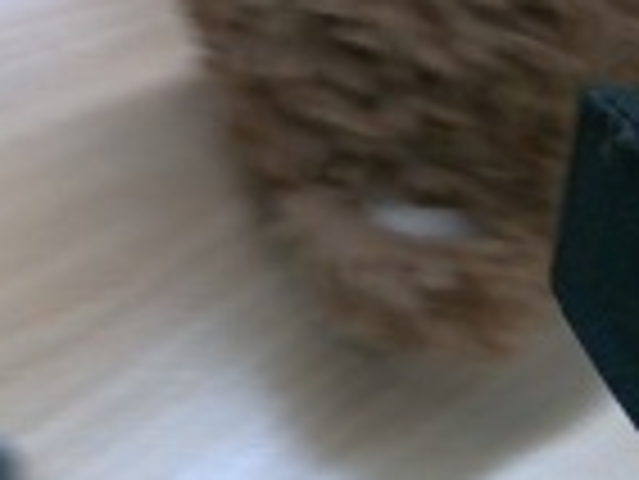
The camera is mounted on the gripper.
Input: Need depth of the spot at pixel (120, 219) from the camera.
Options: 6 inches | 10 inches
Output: 10 inches
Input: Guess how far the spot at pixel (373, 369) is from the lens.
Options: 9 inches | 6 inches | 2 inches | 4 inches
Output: 9 inches
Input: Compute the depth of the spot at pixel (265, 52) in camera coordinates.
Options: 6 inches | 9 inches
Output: 9 inches
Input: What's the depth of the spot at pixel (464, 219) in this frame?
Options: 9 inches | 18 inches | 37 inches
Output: 9 inches
